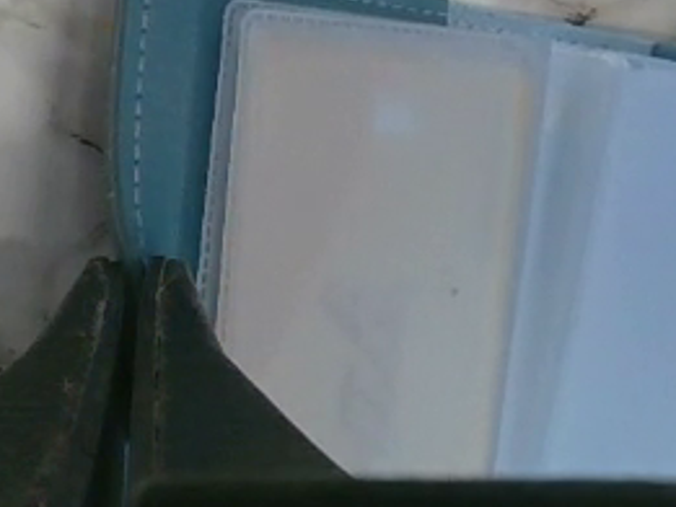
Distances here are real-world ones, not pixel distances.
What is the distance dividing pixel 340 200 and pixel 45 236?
0.044 m

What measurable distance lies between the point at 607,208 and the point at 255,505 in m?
0.172

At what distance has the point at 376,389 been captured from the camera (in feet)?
0.598

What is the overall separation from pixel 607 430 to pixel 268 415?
0.432 ft

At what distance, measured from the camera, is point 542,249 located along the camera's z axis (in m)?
0.194

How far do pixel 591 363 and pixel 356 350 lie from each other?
0.164 ft

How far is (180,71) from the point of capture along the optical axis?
0.150m

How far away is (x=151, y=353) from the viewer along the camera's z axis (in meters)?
0.107

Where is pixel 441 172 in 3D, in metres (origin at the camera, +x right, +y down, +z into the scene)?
(0.016, -0.013, 0.179)

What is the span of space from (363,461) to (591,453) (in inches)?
1.94

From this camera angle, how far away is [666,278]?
20.8 centimetres

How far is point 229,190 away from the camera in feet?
0.516

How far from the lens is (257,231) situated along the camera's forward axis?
162 millimetres

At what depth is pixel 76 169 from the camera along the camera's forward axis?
15.7 centimetres

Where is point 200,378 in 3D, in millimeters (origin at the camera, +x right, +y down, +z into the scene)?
(-13, 11, 101)

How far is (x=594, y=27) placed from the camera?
194 mm

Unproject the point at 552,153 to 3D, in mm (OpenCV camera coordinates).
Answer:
(35, -17, 191)
